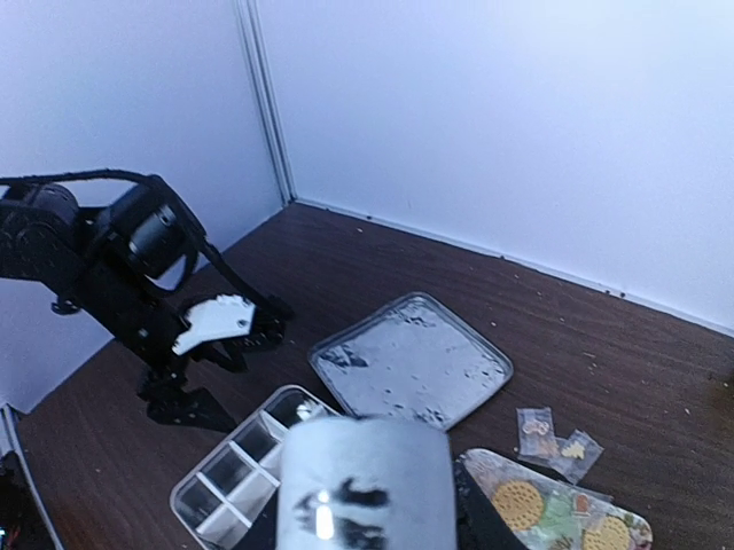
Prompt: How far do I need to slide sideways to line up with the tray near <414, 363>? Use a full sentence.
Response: The side-to-side move that centers the gripper on the tray near <414, 363> is 1.9 in to the right.

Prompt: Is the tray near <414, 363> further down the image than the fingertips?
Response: No.

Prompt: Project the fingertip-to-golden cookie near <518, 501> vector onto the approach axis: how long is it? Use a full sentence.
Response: Moving straight along its axis, the tool tip reaches the level of the golden cookie near <518, 501> after 4.9 in.

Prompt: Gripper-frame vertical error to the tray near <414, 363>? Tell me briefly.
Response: Move 7.7 in down.

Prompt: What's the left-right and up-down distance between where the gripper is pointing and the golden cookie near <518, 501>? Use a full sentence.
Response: The alignment correction needed for the golden cookie near <518, 501> in the gripper frame is 5.2 in to the right and 8.8 in down.

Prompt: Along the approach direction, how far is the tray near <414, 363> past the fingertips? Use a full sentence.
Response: The approach depth from the fingertips to the tray near <414, 363> is about 12.2 in.

